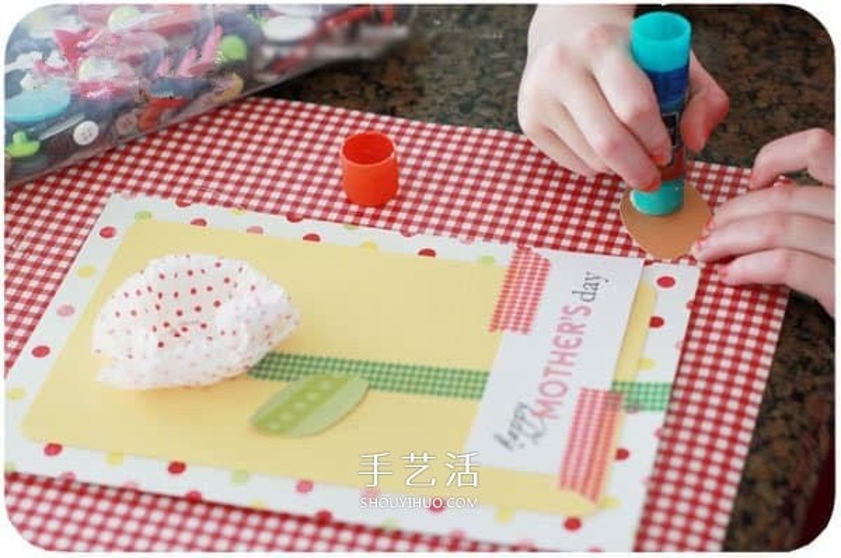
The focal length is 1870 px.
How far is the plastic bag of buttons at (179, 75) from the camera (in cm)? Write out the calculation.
Endpoints: (5, 154), (415, 5)
Real span ≈ 19.1 cm
Apparent span = √((415 − 5)² + (154 − 5)²) = 436 px
Depth = focal length × real span ÷ apparent span = 1870 × 19.1 ÷ 436 = 81.9 cm
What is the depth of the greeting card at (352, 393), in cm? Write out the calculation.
Endpoints: (34, 328), (666, 415)
Real span ≈ 23.8 cm
Apparent span = √((666 − 34)² + (415 − 328)²) = 638 px
Depth = focal length × real span ÷ apparent span = 1870 × 23.8 ÷ 638 = 69.8 cm
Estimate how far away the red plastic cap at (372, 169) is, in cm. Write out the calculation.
Endpoints: (369, 130), (369, 207)
Real span ≈ 3.2 cm
Apparent span = 207 − 130 = 77 px
Depth = focal length × real span ÷ apparent span = 1870 × 3.2 ÷ 77 = 77.7 cm
